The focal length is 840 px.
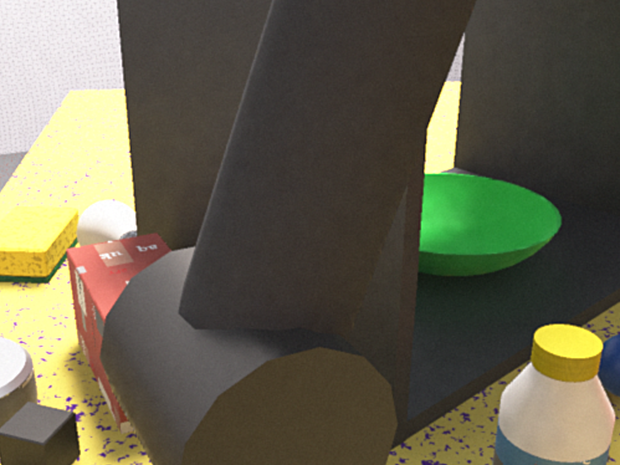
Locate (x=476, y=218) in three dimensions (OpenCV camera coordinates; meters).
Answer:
(0.151, -0.013, 0.775)

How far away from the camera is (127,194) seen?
0.896 m

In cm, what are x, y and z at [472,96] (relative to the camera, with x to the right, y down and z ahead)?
(17.0, -14.2, 89.6)

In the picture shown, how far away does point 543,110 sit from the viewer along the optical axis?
841mm

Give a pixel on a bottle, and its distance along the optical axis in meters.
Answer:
(549,455), 0.390 meters

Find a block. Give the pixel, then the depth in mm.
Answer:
[37, 444], 457 mm

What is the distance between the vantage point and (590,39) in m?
0.787

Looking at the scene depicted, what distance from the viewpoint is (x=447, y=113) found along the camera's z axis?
46.79 inches

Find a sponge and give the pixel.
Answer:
(27, 245)

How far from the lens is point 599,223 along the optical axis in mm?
798

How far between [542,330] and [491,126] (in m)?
0.517

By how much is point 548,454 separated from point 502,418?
28 mm

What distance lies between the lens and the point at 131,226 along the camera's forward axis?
2.330ft

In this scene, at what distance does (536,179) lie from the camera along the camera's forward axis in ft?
2.849

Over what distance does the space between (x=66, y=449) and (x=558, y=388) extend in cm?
27.7

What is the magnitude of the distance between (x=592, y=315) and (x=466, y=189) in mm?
184

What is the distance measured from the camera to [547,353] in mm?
386
